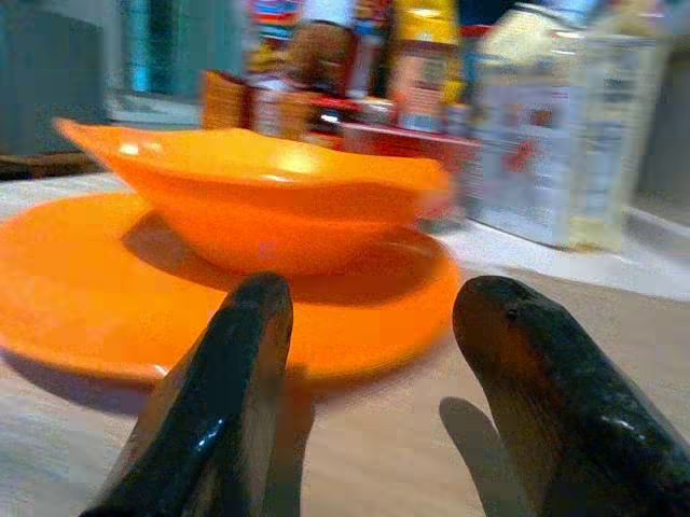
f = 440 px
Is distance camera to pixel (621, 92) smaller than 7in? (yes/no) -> No.
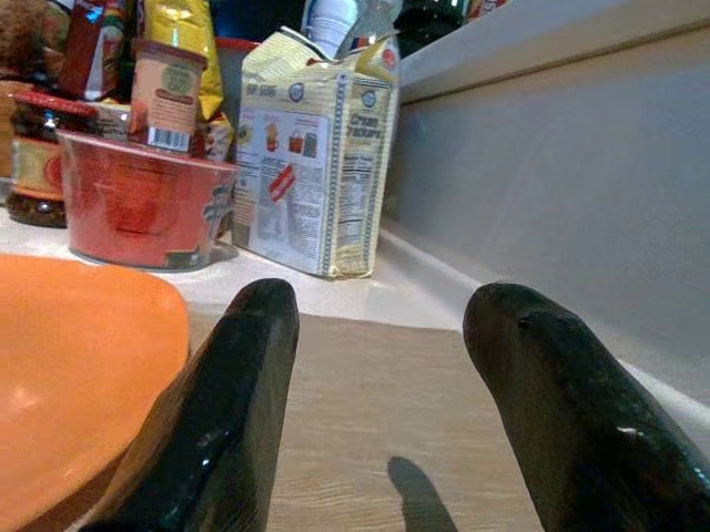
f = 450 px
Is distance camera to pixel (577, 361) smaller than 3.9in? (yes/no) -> Yes.
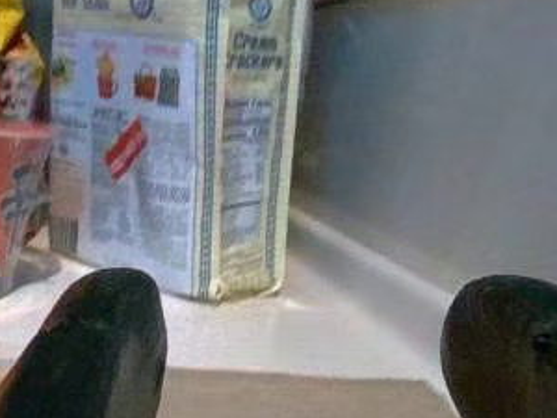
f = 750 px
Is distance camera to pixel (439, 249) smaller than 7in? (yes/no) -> No.
